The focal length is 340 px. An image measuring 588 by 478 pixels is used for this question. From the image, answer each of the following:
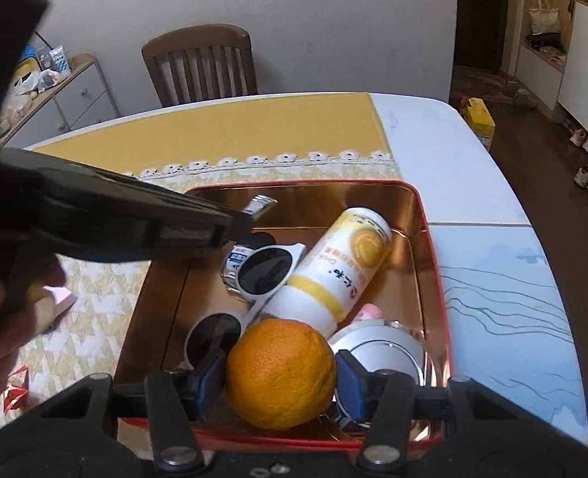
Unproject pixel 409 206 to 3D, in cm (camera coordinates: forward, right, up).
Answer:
(24.3, 8.5, 2.5)

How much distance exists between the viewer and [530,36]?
72.43 inches

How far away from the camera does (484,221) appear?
0.29 m

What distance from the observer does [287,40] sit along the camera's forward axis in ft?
3.30

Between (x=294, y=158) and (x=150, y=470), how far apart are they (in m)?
0.35

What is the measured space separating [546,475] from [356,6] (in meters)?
1.18

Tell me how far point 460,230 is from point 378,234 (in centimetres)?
11.2

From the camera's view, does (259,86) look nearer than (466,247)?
No

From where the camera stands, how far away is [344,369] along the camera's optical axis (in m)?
0.11

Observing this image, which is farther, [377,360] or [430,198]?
[430,198]

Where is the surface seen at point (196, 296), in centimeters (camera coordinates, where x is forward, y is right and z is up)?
(25.9, -7.6, -4.5)

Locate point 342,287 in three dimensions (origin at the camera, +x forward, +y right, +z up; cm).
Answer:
(20.4, 2.9, -2.9)

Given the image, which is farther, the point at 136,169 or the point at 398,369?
the point at 136,169

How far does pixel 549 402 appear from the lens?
17.4 centimetres

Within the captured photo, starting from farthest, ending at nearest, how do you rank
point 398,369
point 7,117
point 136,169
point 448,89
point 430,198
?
point 448,89, point 7,117, point 136,169, point 430,198, point 398,369

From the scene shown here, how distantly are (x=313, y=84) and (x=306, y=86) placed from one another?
2.8 cm

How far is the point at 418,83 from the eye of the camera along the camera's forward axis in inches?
43.24

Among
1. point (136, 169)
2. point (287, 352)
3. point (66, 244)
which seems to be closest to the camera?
point (66, 244)

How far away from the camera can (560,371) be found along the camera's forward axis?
0.19 m

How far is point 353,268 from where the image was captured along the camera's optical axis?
21.2 centimetres

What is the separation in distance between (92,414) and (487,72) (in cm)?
312.2

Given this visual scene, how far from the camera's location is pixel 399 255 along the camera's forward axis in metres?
0.26

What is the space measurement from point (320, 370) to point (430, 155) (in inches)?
12.69
